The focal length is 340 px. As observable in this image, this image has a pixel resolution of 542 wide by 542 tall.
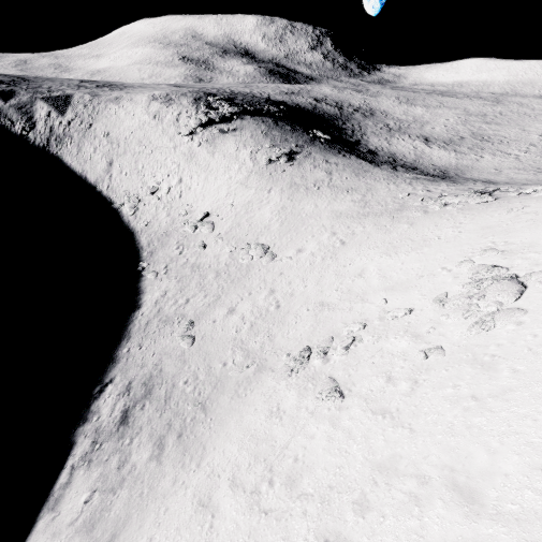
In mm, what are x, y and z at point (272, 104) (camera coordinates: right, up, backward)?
(358, 29452, -61518)

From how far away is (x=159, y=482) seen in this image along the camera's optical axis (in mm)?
13118

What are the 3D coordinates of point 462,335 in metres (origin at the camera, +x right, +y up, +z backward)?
(7.01, -2.35, -12.06)

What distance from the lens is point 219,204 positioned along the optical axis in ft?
133

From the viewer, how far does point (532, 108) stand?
72.4 meters

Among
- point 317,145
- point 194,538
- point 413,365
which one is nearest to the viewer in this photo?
point 194,538

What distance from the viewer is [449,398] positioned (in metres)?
9.80

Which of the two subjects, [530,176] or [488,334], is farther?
[530,176]

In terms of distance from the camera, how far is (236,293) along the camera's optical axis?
1079 inches

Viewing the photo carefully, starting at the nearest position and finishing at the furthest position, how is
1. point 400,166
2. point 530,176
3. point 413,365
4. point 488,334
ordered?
point 488,334
point 413,365
point 530,176
point 400,166

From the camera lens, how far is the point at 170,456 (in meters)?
14.3

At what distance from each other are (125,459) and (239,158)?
1499 inches

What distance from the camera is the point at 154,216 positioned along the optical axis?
137 feet

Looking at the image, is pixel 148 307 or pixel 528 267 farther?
pixel 148 307

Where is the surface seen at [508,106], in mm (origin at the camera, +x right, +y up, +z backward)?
(54677, 37856, -76069)

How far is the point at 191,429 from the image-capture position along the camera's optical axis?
1548 centimetres

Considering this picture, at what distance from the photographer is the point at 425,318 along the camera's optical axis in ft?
47.8

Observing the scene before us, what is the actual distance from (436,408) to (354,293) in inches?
428

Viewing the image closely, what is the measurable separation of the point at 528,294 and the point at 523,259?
3.06 m

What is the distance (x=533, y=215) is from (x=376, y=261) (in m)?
8.96

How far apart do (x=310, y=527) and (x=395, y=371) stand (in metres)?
5.99

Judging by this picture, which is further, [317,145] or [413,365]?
[317,145]

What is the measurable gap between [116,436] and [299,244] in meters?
19.9
